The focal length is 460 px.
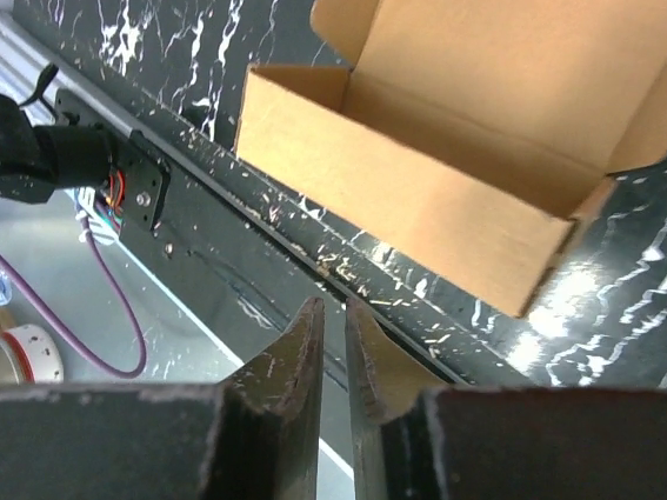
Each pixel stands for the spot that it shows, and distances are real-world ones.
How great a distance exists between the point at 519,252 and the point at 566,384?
13.7 cm

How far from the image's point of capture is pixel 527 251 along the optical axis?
0.181 metres

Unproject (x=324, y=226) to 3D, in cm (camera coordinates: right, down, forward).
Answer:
(-0.8, -1.9, 37.3)

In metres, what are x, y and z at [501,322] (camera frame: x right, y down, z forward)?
(0.107, 0.046, 0.289)

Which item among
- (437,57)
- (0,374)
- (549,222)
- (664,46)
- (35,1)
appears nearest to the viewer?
(549,222)

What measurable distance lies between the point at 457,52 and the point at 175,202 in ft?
0.961

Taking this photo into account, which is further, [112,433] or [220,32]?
[220,32]

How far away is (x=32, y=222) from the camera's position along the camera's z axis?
2.052 feet

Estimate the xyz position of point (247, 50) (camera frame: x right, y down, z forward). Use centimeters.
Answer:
(-6.8, -15.8, 36.4)

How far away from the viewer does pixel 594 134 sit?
24.2cm

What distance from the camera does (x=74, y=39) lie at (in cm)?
49.5

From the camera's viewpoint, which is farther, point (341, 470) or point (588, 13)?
point (341, 470)

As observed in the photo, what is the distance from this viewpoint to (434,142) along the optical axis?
0.291 m

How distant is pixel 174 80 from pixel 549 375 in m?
0.386

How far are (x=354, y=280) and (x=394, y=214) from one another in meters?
0.156

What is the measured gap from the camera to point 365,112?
315 mm

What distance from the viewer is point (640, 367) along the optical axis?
24.9cm

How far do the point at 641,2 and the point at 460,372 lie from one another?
0.789 feet

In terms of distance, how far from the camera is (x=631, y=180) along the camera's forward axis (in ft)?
0.775

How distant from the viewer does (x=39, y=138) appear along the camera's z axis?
1.382ft

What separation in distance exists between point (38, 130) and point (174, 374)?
27.5cm

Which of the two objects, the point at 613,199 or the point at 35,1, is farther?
the point at 35,1

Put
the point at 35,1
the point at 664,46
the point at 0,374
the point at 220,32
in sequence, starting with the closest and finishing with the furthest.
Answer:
the point at 664,46 → the point at 220,32 → the point at 35,1 → the point at 0,374
